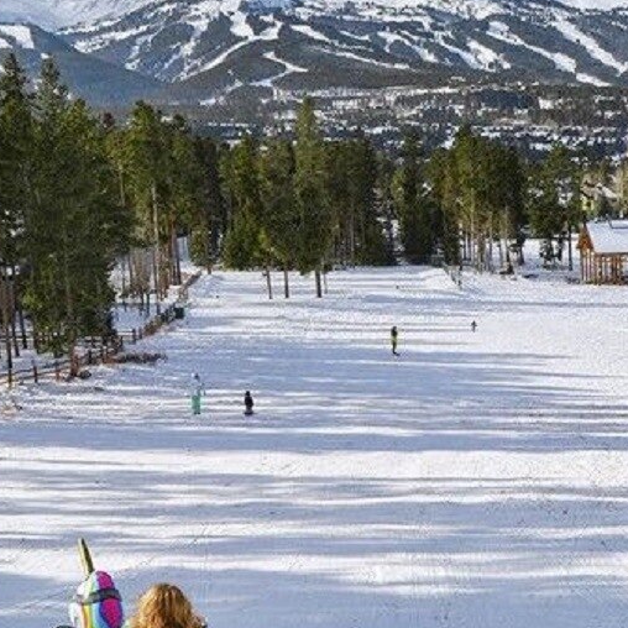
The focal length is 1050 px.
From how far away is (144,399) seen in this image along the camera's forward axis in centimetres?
3362

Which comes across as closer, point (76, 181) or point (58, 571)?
point (58, 571)

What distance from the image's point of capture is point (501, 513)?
63.5 feet

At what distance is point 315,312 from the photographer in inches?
2468

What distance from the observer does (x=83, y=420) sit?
29.9m

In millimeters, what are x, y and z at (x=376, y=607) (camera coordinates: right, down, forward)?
(817, 3842, 13604)

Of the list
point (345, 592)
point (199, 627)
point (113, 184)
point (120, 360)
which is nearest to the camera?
point (199, 627)

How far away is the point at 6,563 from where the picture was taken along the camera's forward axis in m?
15.7

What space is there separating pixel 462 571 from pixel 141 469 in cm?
1028

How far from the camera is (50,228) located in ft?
128

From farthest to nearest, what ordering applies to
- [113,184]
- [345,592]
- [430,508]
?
[113,184] → [430,508] → [345,592]

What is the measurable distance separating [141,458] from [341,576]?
1091cm

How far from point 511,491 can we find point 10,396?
17.4 m

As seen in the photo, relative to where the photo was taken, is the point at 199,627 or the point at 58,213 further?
the point at 58,213

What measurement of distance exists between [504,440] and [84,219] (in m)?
20.6

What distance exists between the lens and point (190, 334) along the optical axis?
51872mm

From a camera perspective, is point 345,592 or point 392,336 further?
point 392,336

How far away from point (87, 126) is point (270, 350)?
17082 mm

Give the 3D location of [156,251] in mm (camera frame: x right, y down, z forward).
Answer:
(-10303, -4062, 69038)

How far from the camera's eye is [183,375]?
39.0 metres

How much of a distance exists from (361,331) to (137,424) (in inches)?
1029

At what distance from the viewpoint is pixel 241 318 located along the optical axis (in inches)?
2344

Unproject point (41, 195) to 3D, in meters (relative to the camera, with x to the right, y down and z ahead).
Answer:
(-10.21, -4.41, 39.65)
